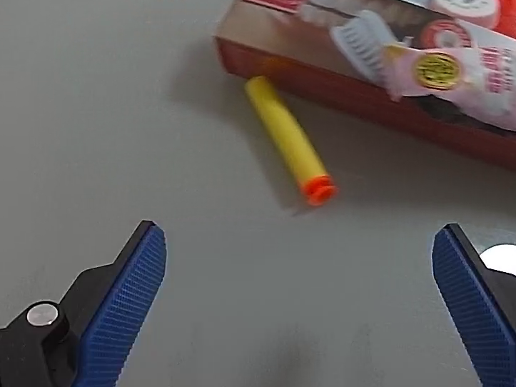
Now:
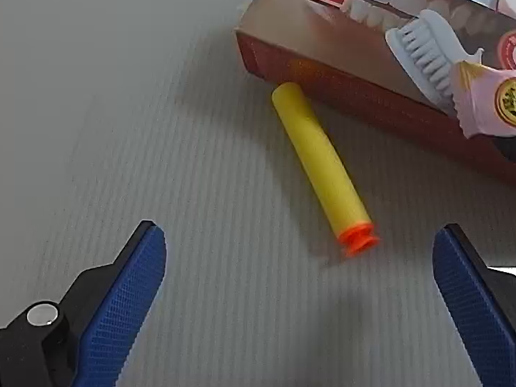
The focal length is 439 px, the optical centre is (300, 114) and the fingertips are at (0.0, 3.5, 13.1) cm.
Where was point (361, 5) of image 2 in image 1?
[311, 10]
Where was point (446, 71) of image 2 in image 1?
[379, 55]
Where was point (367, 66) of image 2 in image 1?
[319, 57]
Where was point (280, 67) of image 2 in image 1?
[252, 64]
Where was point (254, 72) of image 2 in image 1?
[231, 70]
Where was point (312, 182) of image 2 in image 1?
[282, 152]
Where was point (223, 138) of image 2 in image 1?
[206, 127]
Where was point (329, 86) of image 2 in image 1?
[292, 76]
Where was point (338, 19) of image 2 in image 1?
[294, 22]
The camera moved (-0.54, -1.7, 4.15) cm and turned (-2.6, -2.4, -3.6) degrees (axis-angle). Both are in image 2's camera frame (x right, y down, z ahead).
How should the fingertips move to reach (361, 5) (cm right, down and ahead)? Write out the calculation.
In image 1: (311, 10)
Lens distortion: small
Corrected for the turn = (311, 10) rotated by (2.6, 2.4, 3.6) degrees = (337, -10)
Disparity in x = 337 − 361 = -24 px
Pixels from centre = 337 − 300 = 37 px
Depth = (focal length × move right − pixels from centre × move ahead) ÷ disparity = (439 × (-0.54) − 37 × 4.15) ÷ (-24) = (-237.06 − 153.55) ÷ (-24) = -390.61 ÷ (-24) = 16.3 cm
Right of the camera ≈ 2.3 cm
Down from the camera ≈ -4.2 cm
From the fingertips = (right, down, depth) − fingertips = (2.3, -4.2, 16.3) − (0.0, 3.5, 13.1) = (2.3, -7.7, 3.2) cm
Would closing now pinch that exact spot? no
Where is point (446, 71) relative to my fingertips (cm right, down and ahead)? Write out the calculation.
In image 1: (379, 55)
Lens distortion: too large to triangulate
Depth ≈ 14.5 cm
Right of the camera ≈ 5.0 cm
Down from the camera ≈ -1.5 cm
From the fingertips = (right, down, depth) − fingertips = (5.0, -1.5, 14.5) − (0.0, 3.5, 13.1) = (5.0, -5.0, 1.4) cm
Would closing now pinch that exact spot? no
